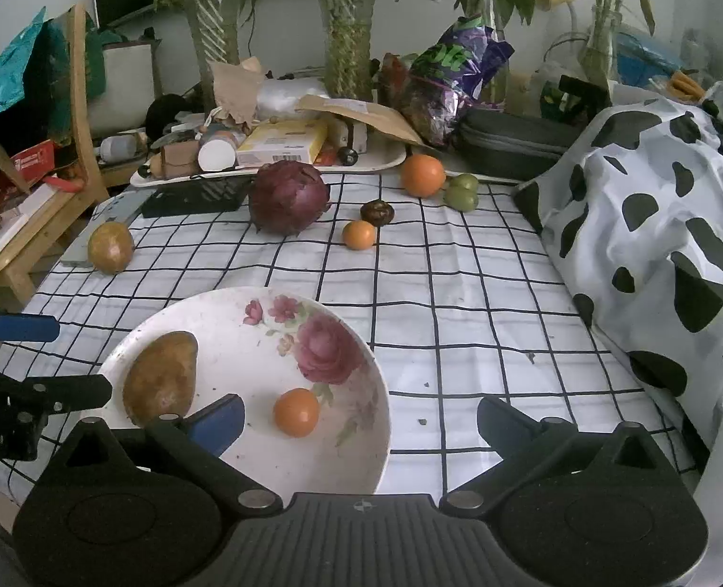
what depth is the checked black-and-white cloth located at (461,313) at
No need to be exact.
11 inches.
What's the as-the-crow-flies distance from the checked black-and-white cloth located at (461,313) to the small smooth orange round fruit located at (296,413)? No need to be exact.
6 inches.
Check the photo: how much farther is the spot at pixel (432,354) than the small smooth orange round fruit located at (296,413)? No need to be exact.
2 inches.
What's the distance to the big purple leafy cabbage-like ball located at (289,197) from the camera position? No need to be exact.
12 inches.
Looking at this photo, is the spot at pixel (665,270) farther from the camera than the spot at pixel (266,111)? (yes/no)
No.
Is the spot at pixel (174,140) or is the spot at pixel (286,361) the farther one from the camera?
The spot at pixel (174,140).
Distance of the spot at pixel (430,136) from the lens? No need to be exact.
18 inches.
